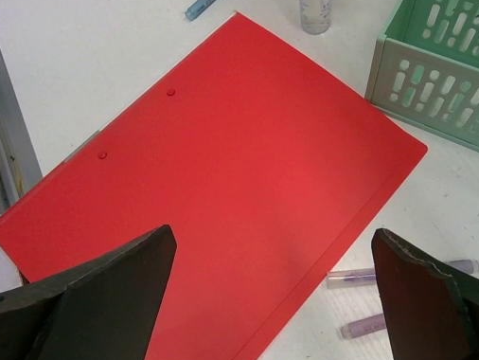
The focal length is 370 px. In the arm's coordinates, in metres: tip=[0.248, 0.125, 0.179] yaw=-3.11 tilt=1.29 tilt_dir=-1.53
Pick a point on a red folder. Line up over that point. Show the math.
Red folder: pixel (248, 150)
Where the gripper would land: (290, 294)
Offset right in the picture ≈ -0.037 m
Offset up in the picture ≈ 0.125 m
Picture right, in the arm's axes = (cos(yaw), sin(yaw)) = (cos(-3.11), sin(-3.11)) = (-1.000, -0.032)
Picture up, in the arm's axes = (-sin(yaw), cos(yaw)) = (0.032, -1.000)
Move = offset right × picture right + offset up × picture up = -0.037 × (-1.000, -0.032) + 0.125 × (0.032, -1.000) = (0.041, -0.124) m
Goal = tip + move = (0.248, 0.125) + (0.041, -0.124) = (0.289, 0.001) m
Distance to move = √(0.041² + (-0.124)²) = 0.131 m
Lined up before moving (within 0.02 m)? 0.131 ≥ 0.02, so no
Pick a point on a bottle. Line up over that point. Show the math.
Bottle: pixel (310, 9)
Where the gripper would land: (290, 294)
Offset right in the picture ≈ 0.020 m
Offset up in the picture ≈ 0.268 m
Picture right, in the arm's axes = (cos(yaw), sin(yaw)) = (cos(-3.11), sin(-3.11)) = (-1.000, -0.032)
Picture up, in the arm's axes = (-sin(yaw), cos(yaw)) = (0.032, -1.000)
Move = offset right × picture right + offset up × picture up = 0.020 × (-1.000, -0.032) + 0.268 × (0.032, -1.000) = (-0.011, -0.269) m
Goal = tip + move = (0.248, 0.125) + (-0.011, -0.269) = (0.237, -0.144) m
Distance to move = √((-0.011)² + (-0.269)²) = 0.269 m
Lined up before moving (within 0.02 m)? 0.269 ≥ 0.02, so no
